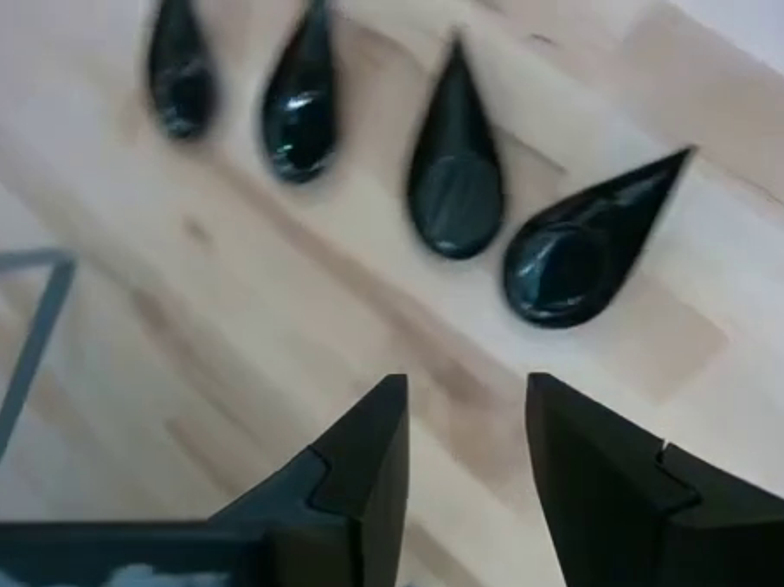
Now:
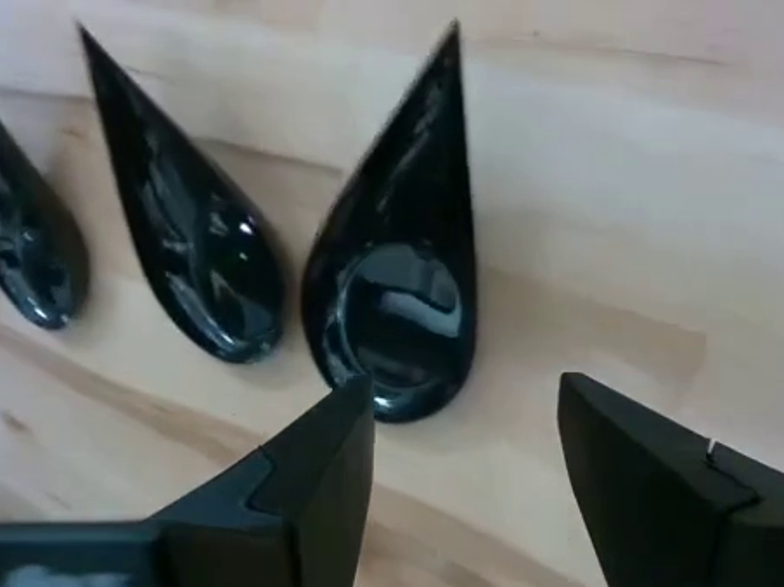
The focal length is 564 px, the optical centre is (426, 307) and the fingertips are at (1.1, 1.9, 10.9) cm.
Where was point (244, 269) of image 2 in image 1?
[483, 206]
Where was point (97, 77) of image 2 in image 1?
[454, 70]
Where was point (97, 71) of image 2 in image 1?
[456, 67]
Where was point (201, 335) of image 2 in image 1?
[427, 232]
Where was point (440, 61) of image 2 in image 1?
[672, 159]
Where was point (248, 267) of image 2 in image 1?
[483, 207]
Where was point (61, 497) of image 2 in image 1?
[214, 296]
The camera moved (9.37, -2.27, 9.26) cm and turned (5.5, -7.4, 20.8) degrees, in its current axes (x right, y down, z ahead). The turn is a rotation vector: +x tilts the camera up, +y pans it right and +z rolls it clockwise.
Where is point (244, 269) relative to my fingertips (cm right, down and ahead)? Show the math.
In image 1: (483, 206)
Lens distortion: small
Corrected for the turn = (483, 206) rotated by (-5.5, 7.4, -20.8) degrees = (525, 232)
Disparity in x = 525 − 244 = 281 px
Pixels from centre = 525 − 426 = 99 px
Depth = (focal length × move right − pixels from centre × move ahead) ÷ disparity = (564 × 9.37 − 99 × 9.26) ÷ 281 = (5284.68 − 916.74) ÷ 281 = 4367.94 ÷ 281 = 15.5 cm
Right of the camera = (x − centre x) × depth ÷ focal length = (244 − 426) × 15.5 ÷ 564 = -5.0 cm
Down from the camera = (y − centre y) × depth ÷ focal length = (269 − 307) × 15.5 ÷ 564 = -1.0 cm
Offset = (right, down, depth) − fingertips = (-5.0, -1.0, 15.5) − (1.1, 1.9, 10.9) = (-6.1, -2.9, 4.6) cm
Between the fingers? no
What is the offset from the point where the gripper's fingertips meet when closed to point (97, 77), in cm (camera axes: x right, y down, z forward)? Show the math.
In image 1: (454, 70)
Lens distortion: small
Corrected for the turn = (454, 70) rotated by (-5.5, 7.4, -20.8) degrees = (450, 122)
Disparity in x = 450 − 97 = 353 px
Pixels from centre = 450 − 426 = 24 px
Depth = (focal length × move right − pixels from centre × move ahead) ÷ disparity = (564 × 9.37 − 24 × 9.26) ÷ 353 = (5284.68 − 222.24) ÷ 353 = 5062.44 ÷ 353 = 14.3 cm
Right of the camera = (x − centre x) × depth ÷ focal length = (97 − 426) × 14.3 ÷ 564 = -8.3 cm
Down from the camera = (y − centre y) × depth ÷ focal length = (77 − 307) × 14.3 ÷ 564 = -5.8 cm
Offset = (right, down, depth) − fingertips = (-8.3, -5.8, 14.3) − (1.1, 1.9, 10.9) = (-9.4, -7.7, 3.4) cm
Between the fingers? no
